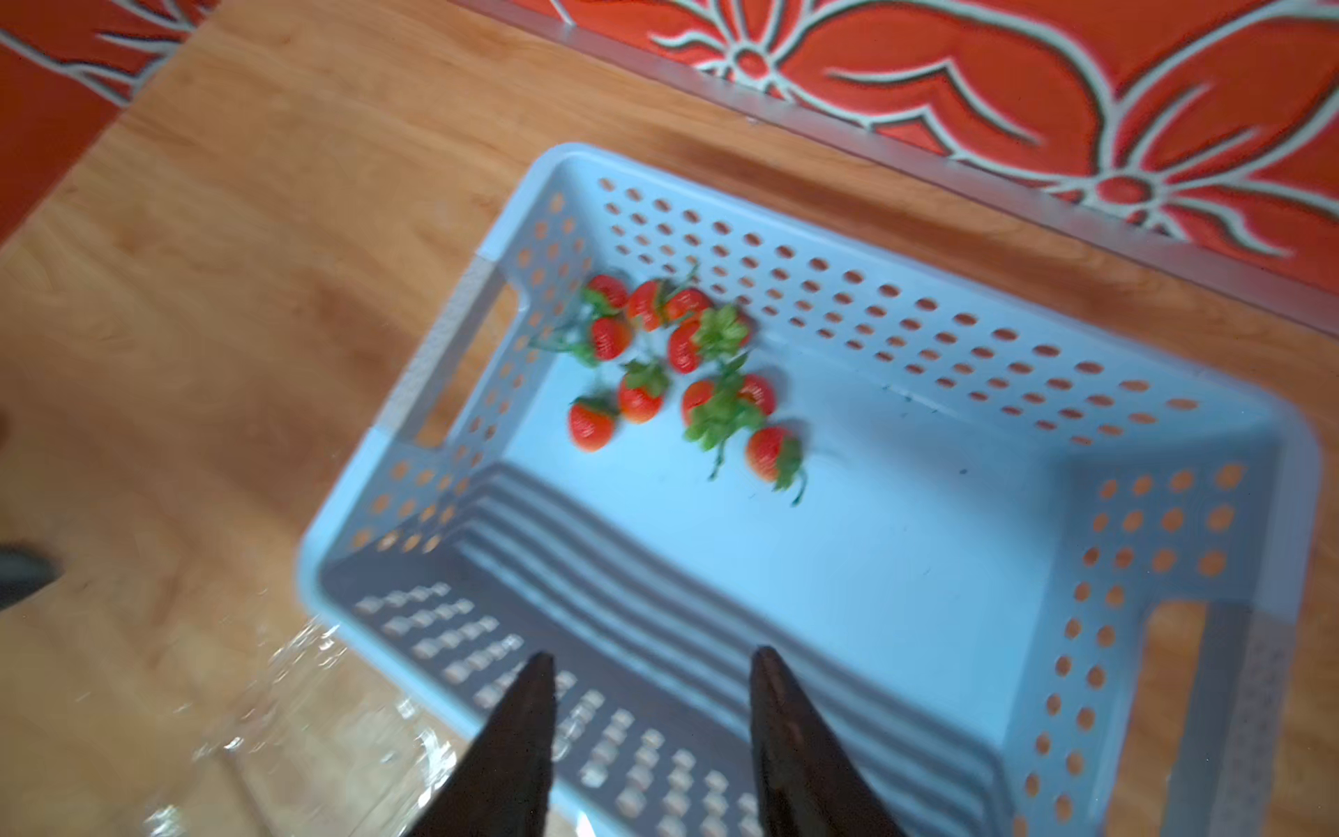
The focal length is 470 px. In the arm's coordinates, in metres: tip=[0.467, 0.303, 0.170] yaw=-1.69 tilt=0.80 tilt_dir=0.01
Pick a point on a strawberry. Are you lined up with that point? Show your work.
Strawberry: pixel (644, 385)
Where the gripper would land, going straight down: (697, 619)
Gap right in the image ≈ -0.027 m
Gap up in the image ≈ 0.113 m
Image right, in the arm's axes = (cos(yaw), sin(yaw)) = (cos(-1.69), sin(-1.69)) = (-0.119, -0.993)
Image up, in the arm's axes = (-sin(yaw), cos(yaw)) = (0.993, -0.119)
Move = gap right × image right + gap up × image up = -0.027 × (-0.119, -0.993) + 0.113 × (0.993, -0.119) = (0.115, 0.013) m
New position = tip + move = (0.467, 0.303) + (0.115, 0.013) = (0.582, 0.316) m
Distance to move = √(0.115² + 0.013²) = 0.116 m
Lined up (within 0.02 m)? 0.116 ≥ 0.02, so no
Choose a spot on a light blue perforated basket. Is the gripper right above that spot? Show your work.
Light blue perforated basket: pixel (1048, 480)
Where the gripper would land, going straight down: (697, 619)
Gap right in the image ≈ 0.172 m
Gap up in the image ≈ 0.061 m
Image right, in the arm's axes = (cos(yaw), sin(yaw)) = (cos(-1.69), sin(-1.69)) = (-0.119, -0.993)
Image up, in the arm's axes = (-sin(yaw), cos(yaw)) = (0.993, -0.119)
Move = gap right × image right + gap up × image up = 0.172 × (-0.119, -0.993) + 0.061 × (0.993, -0.119) = (0.040, -0.178) m
New position = tip + move = (0.467, 0.303) + (0.040, -0.178) = (0.507, 0.125) m
Distance to move = √(0.040² + (-0.178)²) = 0.182 m
Lined up (within 0.02 m)? 0.182 ≥ 0.02, so no
